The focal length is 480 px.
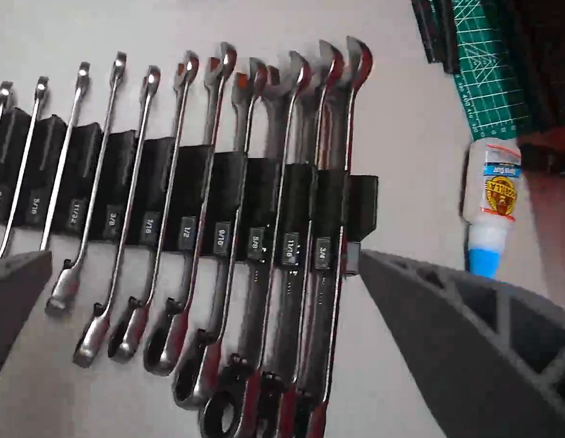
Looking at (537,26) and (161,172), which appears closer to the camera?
(161,172)

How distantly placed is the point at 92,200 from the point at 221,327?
92 mm

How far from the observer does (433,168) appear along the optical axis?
31.8cm

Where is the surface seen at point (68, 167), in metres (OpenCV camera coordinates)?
(-0.109, -0.024, 0.229)

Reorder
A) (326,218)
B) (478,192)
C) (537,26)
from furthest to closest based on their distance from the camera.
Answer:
1. (537,26)
2. (478,192)
3. (326,218)

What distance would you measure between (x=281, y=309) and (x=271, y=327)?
0.43 inches

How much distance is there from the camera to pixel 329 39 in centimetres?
30.0

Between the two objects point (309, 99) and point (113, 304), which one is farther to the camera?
point (309, 99)

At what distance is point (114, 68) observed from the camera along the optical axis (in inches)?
9.65

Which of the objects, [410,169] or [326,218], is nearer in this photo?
[326,218]

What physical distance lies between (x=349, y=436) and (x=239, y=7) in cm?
26.3

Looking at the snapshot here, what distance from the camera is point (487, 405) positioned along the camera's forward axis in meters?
0.079

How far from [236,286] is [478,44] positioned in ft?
0.814

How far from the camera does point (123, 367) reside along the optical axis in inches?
9.56

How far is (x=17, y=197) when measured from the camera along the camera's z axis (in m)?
0.219

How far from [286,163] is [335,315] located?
0.089 m

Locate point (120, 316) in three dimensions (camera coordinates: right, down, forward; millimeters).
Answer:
(-82, 52, 242)

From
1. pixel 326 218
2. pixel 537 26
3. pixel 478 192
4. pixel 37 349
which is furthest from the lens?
pixel 537 26

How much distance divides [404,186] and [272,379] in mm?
142

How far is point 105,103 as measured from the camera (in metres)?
0.246

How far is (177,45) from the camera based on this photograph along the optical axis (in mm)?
264

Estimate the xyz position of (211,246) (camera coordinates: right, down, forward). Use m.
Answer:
(-0.035, 0.015, 0.243)

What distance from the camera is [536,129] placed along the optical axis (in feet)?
1.158
